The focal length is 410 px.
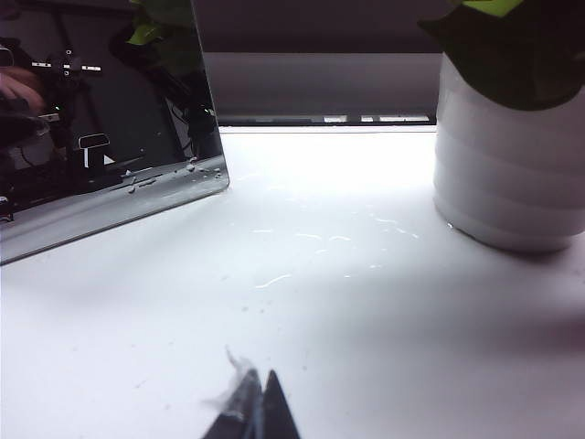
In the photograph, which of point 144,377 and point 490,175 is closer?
point 144,377

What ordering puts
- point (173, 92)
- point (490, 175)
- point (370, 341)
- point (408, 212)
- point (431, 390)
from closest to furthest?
point (431, 390) < point (370, 341) < point (490, 175) < point (173, 92) < point (408, 212)

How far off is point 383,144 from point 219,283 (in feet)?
0.842

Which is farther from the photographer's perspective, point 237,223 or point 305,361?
point 237,223

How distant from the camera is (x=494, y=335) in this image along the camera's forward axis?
0.254 m

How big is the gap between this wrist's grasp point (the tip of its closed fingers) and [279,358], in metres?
0.151

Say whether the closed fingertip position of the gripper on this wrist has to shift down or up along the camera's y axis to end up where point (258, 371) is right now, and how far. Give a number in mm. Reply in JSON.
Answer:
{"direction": "down", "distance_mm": 47}

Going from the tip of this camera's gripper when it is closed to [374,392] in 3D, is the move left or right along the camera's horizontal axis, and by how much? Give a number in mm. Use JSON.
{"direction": "right", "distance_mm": 49}

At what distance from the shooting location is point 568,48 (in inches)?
6.08

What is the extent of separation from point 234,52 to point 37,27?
0.991 ft

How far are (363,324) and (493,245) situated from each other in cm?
12.9

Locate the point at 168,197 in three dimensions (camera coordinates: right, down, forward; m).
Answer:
(-0.111, -0.020, 0.349)

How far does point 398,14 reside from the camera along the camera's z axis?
0.525 metres

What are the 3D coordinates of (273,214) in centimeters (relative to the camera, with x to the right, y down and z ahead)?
(-2.2, -0.5, 34.9)

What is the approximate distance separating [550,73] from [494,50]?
0.92 inches

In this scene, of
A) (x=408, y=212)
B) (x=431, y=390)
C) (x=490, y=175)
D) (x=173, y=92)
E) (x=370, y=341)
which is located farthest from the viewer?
(x=408, y=212)

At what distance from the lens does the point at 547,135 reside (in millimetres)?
241

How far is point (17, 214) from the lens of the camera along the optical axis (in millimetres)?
291

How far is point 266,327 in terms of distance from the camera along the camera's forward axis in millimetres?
256

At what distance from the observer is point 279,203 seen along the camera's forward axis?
0.363 meters

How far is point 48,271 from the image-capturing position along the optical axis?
11.58 inches

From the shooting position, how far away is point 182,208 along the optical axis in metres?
0.355

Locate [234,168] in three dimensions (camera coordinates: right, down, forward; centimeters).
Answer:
(-6.5, -5.1, 40.9)

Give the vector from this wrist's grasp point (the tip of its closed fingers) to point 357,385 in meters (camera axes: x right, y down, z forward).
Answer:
(0.041, 0.052, 0.132)

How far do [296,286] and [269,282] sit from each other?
20 millimetres

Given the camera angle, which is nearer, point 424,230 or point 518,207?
point 518,207

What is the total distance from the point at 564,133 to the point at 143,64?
0.909ft
